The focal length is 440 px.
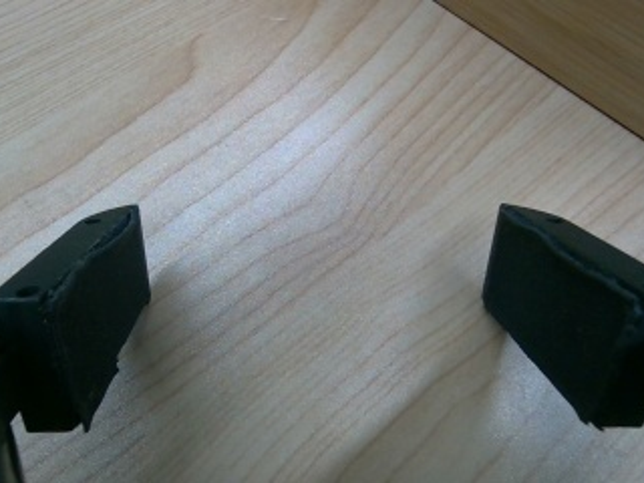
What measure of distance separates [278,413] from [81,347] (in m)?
0.043

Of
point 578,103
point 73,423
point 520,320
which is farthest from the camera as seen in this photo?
point 578,103

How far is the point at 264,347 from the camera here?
0.313ft

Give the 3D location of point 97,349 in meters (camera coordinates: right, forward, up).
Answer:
(-0.037, 0.068, -0.018)

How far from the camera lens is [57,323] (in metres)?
0.058

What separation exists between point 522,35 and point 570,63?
0.016 m

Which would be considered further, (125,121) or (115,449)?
(125,121)

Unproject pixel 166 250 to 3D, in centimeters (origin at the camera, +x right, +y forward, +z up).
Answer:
(-3.8, 10.2, -0.2)

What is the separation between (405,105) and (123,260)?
88mm

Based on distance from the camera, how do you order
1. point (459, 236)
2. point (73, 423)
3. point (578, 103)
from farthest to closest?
1. point (578, 103)
2. point (459, 236)
3. point (73, 423)

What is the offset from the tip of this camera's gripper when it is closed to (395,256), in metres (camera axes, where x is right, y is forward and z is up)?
(0.016, -0.005, -0.002)

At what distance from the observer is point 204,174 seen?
0.112 m

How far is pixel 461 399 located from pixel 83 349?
7.5 centimetres

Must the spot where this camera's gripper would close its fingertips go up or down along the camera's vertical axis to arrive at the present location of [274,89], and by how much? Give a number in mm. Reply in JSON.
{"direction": "up", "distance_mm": 46}

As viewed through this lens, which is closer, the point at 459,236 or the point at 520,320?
the point at 520,320

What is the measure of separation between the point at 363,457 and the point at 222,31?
12.5 centimetres

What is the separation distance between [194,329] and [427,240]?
5.9 cm

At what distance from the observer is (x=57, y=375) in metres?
0.060

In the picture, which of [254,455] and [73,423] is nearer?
[73,423]

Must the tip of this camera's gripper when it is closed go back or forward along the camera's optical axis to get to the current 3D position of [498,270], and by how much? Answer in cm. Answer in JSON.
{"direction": "back", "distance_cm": 2.4}

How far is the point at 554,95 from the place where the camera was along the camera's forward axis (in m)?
0.132

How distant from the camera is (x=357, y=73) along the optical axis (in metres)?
0.130

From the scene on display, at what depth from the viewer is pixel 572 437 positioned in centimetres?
9.3

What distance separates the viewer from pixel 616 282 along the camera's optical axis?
0.208 feet

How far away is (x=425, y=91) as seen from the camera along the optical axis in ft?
0.424

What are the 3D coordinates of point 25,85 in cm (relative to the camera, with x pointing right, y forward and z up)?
(-8.7, 12.0, 4.6)

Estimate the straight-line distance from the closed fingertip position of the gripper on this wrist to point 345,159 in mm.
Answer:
25
